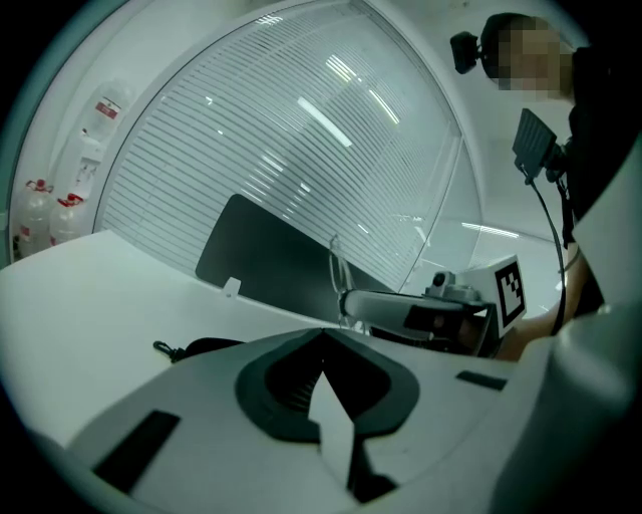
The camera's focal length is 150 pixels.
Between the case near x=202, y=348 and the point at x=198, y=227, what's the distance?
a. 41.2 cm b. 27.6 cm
b
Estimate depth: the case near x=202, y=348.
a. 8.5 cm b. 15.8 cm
b
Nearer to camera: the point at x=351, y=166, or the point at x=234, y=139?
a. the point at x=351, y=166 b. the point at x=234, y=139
b
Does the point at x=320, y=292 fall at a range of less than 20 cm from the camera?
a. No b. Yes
a
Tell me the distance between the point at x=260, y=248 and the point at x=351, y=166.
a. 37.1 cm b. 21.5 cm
a
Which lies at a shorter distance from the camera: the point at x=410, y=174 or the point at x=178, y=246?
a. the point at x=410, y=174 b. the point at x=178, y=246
b
